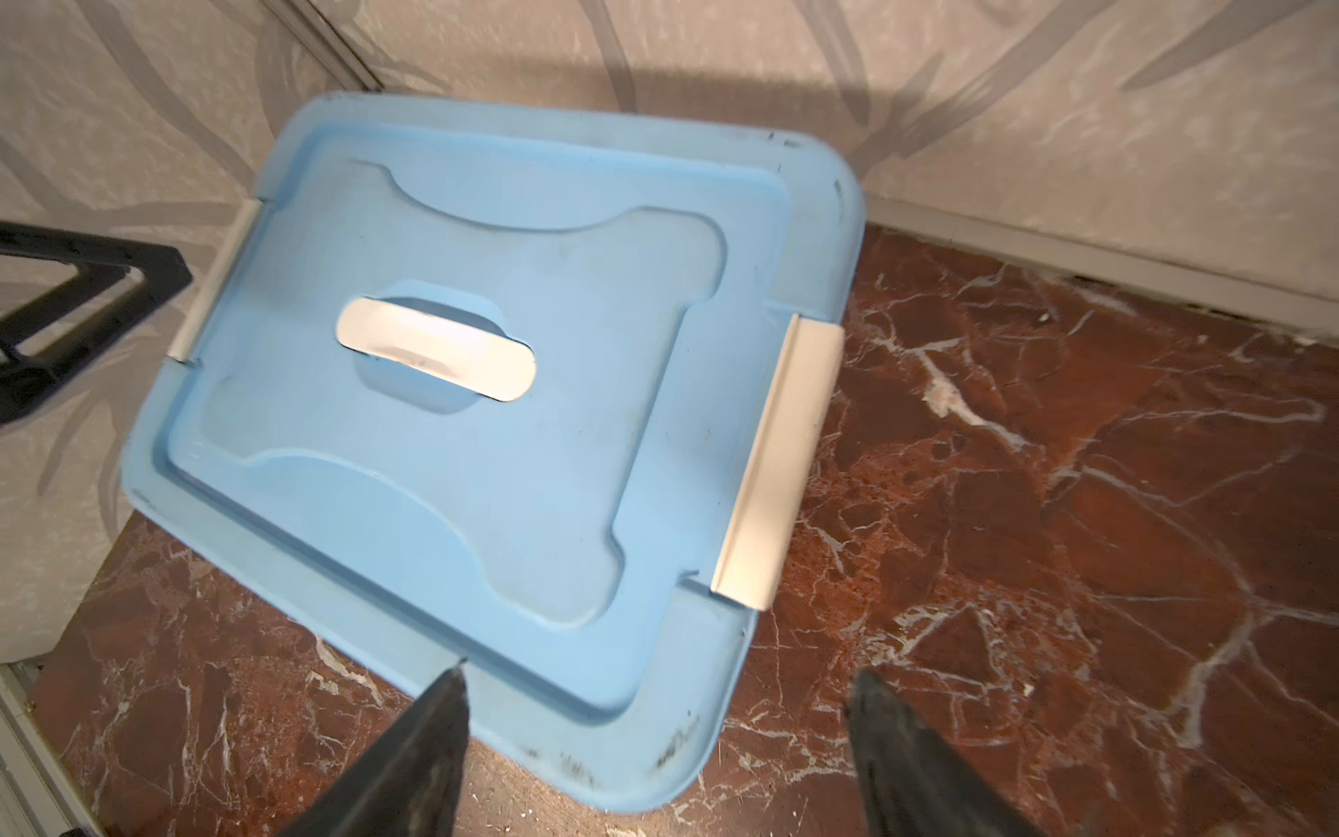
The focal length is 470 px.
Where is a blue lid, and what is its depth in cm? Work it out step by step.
Location: (448, 524)
Edges: (399, 686), (559, 112)
Span in the image = √((559 - 399)² + (686 - 112)²) = 596 px
Real span ≈ 23.9 cm
Distance from the camera = focal length · real span / span in the image = 470 · 23.9 / 596 = 18.8 cm
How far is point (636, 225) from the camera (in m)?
0.198
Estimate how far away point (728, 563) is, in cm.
15.3
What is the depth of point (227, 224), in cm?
53.9
